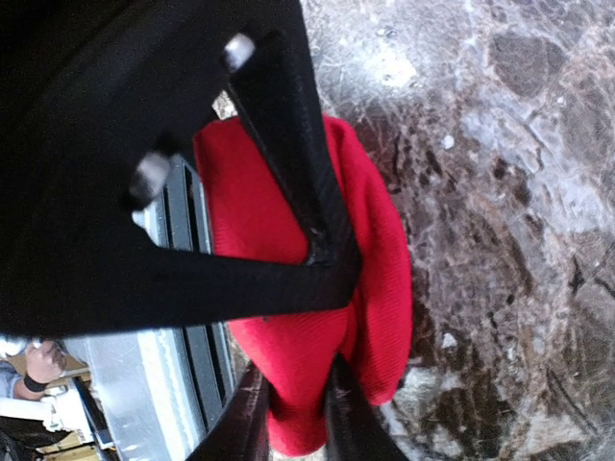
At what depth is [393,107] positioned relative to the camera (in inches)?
2.88

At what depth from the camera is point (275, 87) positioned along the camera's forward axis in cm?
4.9

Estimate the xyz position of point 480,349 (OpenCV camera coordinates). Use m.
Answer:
(0.042, 0.027, 0.064)

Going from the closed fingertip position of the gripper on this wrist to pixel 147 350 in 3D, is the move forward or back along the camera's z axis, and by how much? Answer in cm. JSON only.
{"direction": "forward", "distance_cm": 13.4}

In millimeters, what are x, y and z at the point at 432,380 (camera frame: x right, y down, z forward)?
(34, 38, 73)

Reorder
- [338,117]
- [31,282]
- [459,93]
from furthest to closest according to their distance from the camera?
[338,117] > [459,93] > [31,282]

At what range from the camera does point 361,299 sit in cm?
7.6

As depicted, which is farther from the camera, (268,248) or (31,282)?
(268,248)

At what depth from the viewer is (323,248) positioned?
66mm

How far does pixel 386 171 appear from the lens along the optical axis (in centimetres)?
7.7

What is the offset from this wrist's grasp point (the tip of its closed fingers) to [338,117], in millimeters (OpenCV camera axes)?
(10, -60, 4)

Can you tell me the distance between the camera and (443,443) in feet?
0.232

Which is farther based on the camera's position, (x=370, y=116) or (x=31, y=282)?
(x=370, y=116)

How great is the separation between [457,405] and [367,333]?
31mm

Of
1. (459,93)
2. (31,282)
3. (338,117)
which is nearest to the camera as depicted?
(31,282)

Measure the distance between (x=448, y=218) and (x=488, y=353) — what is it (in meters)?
0.032

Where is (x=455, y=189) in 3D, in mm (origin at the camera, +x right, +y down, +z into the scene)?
(34, -9, 66)

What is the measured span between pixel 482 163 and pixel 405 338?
4.4 cm

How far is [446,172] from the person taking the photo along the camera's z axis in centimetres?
6.7

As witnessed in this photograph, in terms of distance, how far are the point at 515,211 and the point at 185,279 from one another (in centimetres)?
6.1

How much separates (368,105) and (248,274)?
55mm

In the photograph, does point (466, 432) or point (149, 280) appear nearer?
point (149, 280)

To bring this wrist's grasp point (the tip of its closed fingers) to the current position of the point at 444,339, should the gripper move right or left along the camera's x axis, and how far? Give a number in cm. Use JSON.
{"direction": "right", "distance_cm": 3.4}

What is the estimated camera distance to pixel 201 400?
171 mm

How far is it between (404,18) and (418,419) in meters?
0.104

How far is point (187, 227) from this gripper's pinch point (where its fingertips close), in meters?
0.094

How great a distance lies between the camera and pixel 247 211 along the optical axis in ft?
0.215
